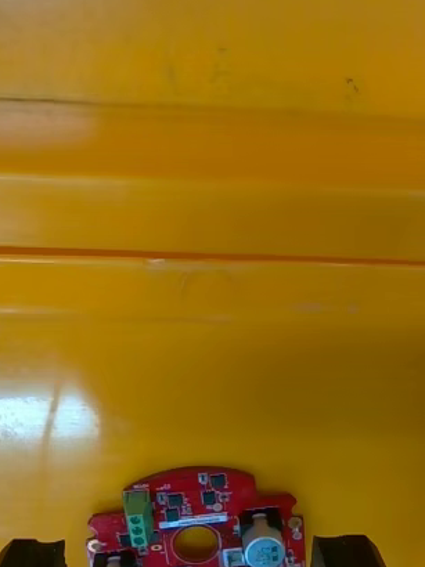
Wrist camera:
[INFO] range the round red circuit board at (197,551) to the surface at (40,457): 0.079m
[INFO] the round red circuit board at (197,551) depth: 0.228m
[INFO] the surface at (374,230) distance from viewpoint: 0.110m
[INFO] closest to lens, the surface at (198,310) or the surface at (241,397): the surface at (198,310)
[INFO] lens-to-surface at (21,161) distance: 0.105m
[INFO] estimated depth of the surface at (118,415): 0.203m
